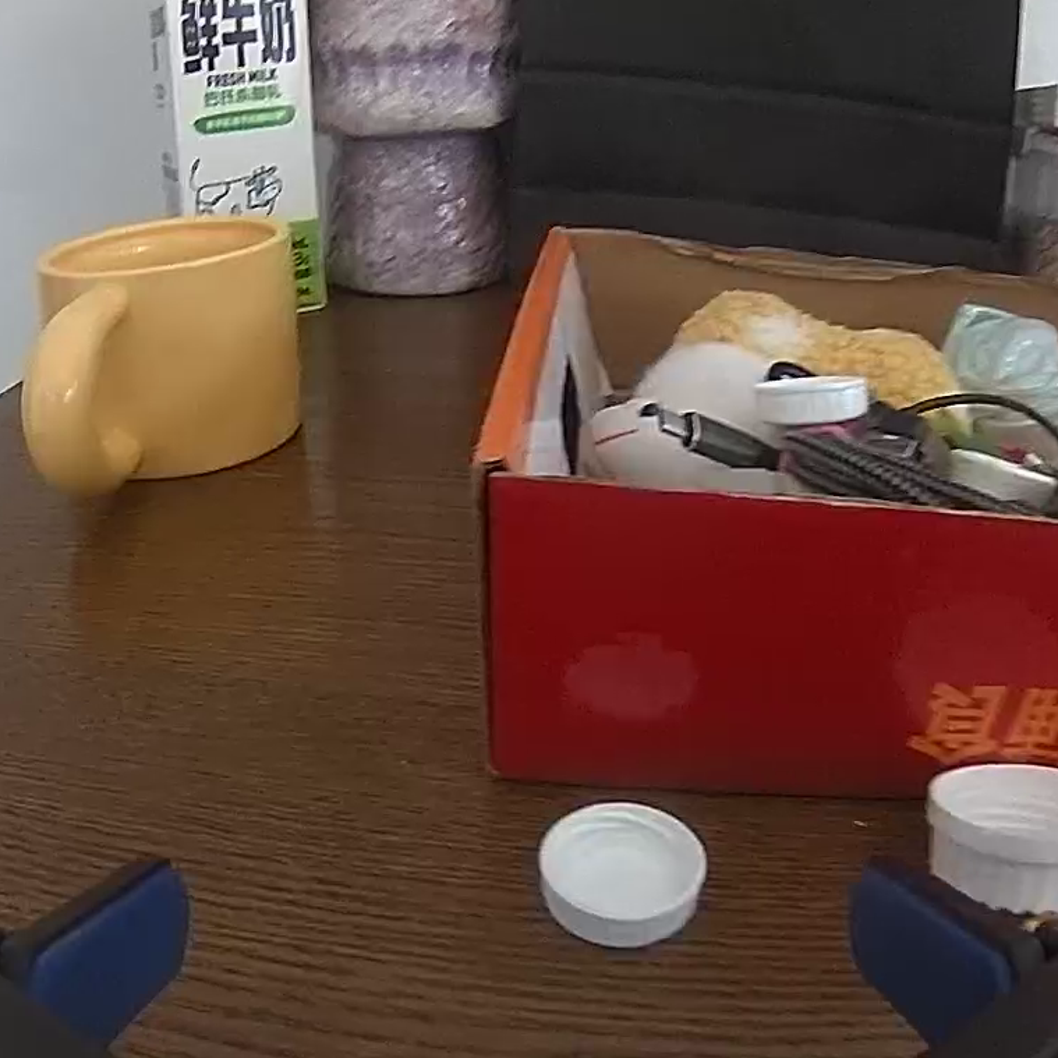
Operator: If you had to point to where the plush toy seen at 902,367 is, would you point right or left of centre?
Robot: Right
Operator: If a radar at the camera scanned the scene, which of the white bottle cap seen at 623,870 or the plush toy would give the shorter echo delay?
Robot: The white bottle cap
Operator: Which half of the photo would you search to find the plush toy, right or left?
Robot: Right
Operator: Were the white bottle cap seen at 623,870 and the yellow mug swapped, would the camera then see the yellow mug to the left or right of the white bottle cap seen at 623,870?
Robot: Right
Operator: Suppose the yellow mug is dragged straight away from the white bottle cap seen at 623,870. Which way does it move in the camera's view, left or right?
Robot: Left
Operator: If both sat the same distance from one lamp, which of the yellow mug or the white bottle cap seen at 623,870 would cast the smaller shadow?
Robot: The white bottle cap
